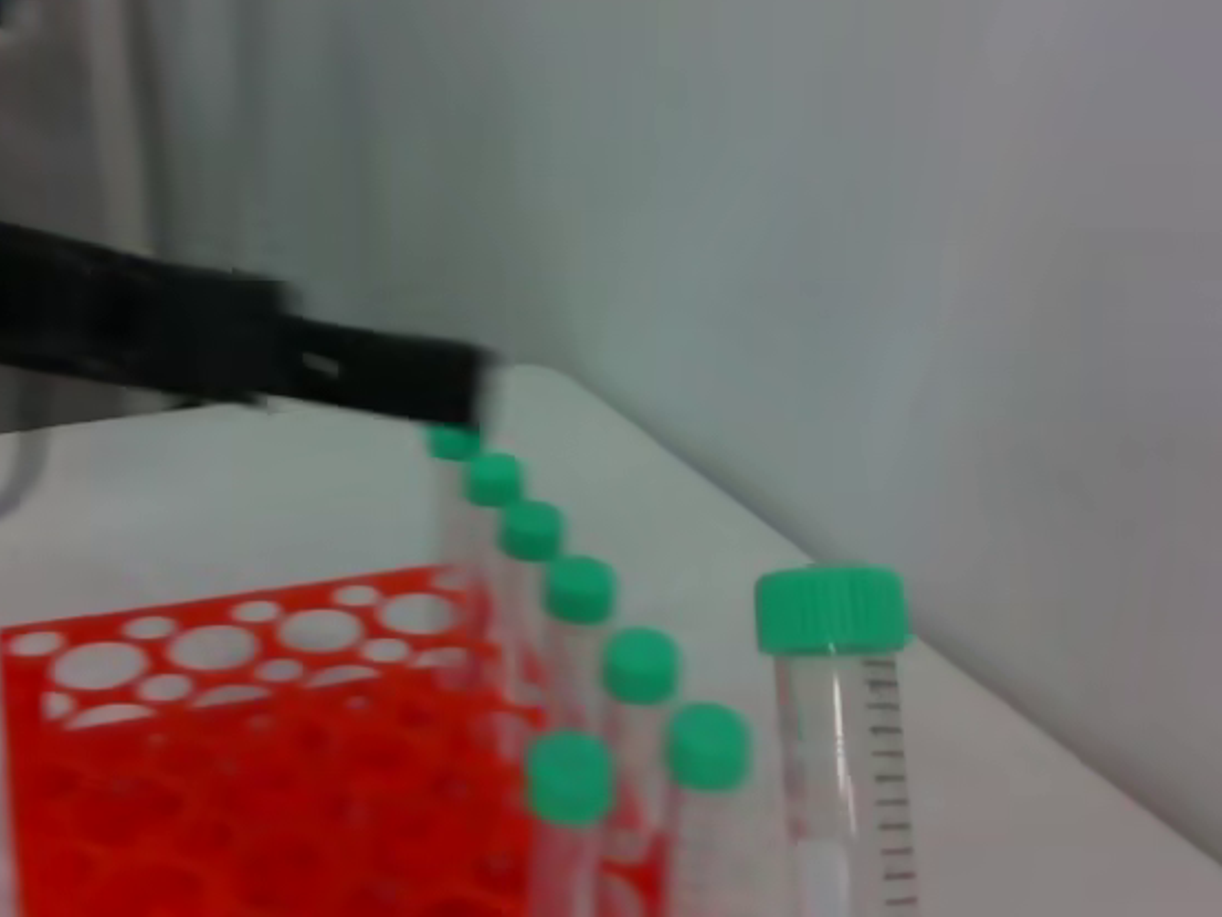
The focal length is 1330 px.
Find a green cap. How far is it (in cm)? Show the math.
Pixel: (566, 763)
Edges: (570, 732), (570, 825)
Size in the image = 825 − 732 = 93 px
Real size ≈ 2.0 cm
Depth = focal length × real size / size in the image = 1330 × 2.0 / 93 = 28.6 cm
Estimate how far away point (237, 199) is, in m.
1.200
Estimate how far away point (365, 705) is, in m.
0.433
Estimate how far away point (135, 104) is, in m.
1.141
